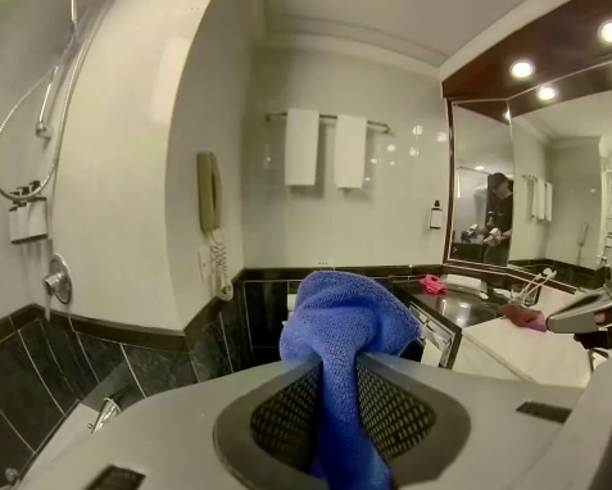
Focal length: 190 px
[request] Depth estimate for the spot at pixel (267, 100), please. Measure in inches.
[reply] The camera sees the spot at pixel (267, 100) at a depth of 33.9in.
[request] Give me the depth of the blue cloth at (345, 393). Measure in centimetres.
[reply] In this image, the depth of the blue cloth at (345, 393) is roughly 8.5cm.
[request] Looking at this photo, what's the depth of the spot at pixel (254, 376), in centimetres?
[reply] From the viewpoint of this photo, the spot at pixel (254, 376) is 7.6cm away.
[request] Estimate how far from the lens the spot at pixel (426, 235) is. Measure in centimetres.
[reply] The camera sees the spot at pixel (426, 235) at a depth of 99.1cm.
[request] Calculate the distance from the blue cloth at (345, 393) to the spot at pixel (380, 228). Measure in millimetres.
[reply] distance from the blue cloth at (345, 393) to the spot at pixel (380, 228) is roughly 980mm
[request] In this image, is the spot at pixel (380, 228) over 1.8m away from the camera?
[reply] No.
